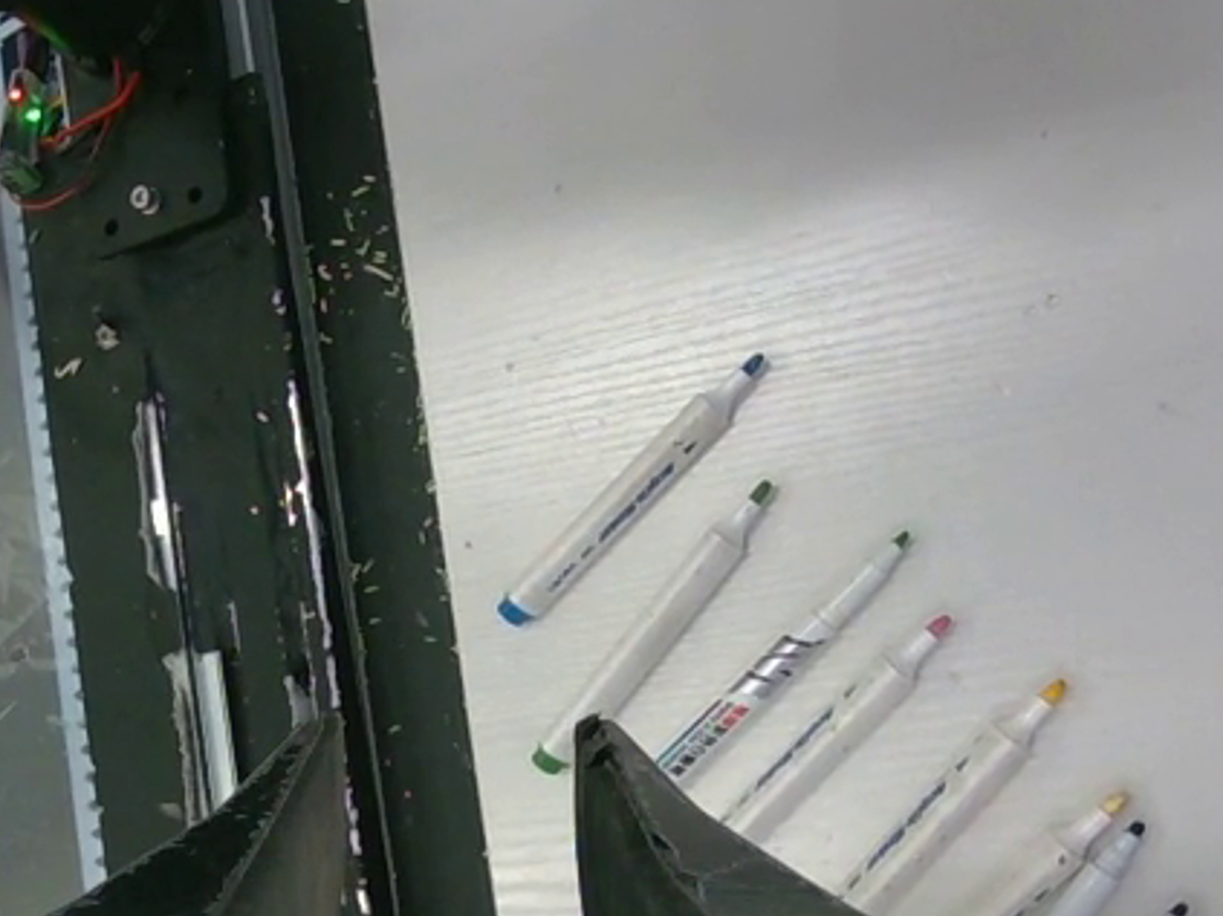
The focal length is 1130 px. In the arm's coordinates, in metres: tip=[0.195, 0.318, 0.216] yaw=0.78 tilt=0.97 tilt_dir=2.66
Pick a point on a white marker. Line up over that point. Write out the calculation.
White marker: at (709, 414)
Spot straight below the gripper: (742, 673)
Error right in the image ≈ -0.009 m
Error up in the image ≈ 0.078 m
Image right, in the arm's axes = (cos(yaw), sin(yaw)) = (cos(0.78), sin(0.78)) = (0.711, 0.703)
Image up, in the arm's axes = (-sin(yaw), cos(yaw)) = (-0.703, 0.711)
Move = error right × image right + error up × image up = -0.009 × (0.711, 0.703) + 0.078 × (-0.703, 0.711) = (-0.061, 0.049) m
New position = tip + move = (0.195, 0.318) + (-0.061, 0.049) = (0.134, 0.367) m
Length of the move = √((-0.061)² + 0.049²) = 0.078 m
Lined up before moving (within 0.02 m)? 0.078 ≥ 0.02, so no
